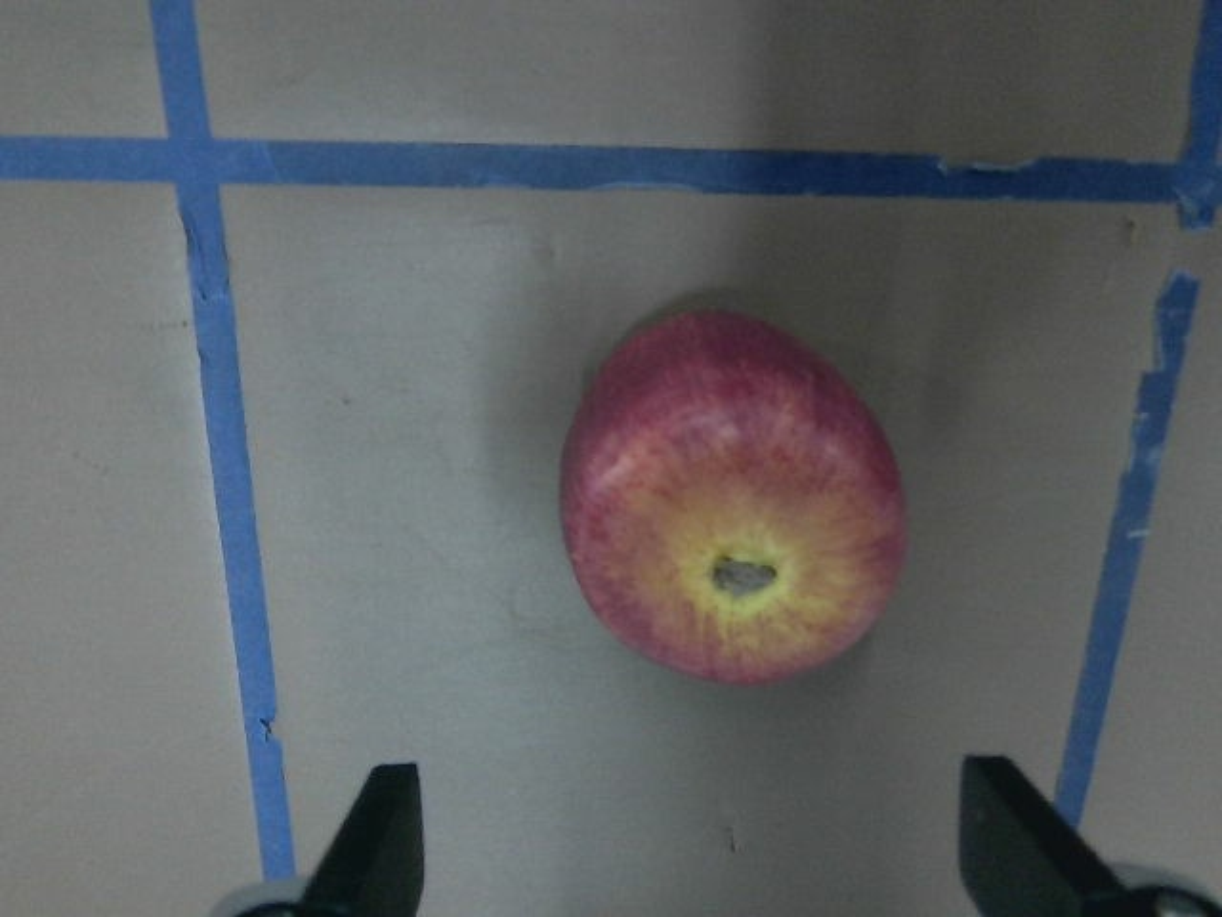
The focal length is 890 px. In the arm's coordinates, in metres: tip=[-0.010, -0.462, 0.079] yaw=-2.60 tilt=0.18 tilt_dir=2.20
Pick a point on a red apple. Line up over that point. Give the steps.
Red apple: pixel (732, 497)
Going straight down, the gripper lands at: (657, 582)
Offset right in the picture ≈ 0.011 m
Offset up in the picture ≈ 0.046 m
Picture right, in the arm's axes = (cos(yaw), sin(yaw)) = (cos(-2.60), sin(-2.60)) = (-0.857, -0.516)
Picture up, in the arm's axes = (-sin(yaw), cos(yaw)) = (0.516, -0.857)
Move = offset right × picture right + offset up × picture up = 0.011 × (-0.857, -0.516) + 0.046 × (0.516, -0.857) = (0.014, -0.045) m
New position = tip + move = (-0.010, -0.462) + (0.014, -0.045) = (0.004, -0.507) m
Length of the move = √(0.014² + (-0.045)²) = 0.047 m
Lined up before moving (within 0.02 m)? 0.047 ≥ 0.02, so no
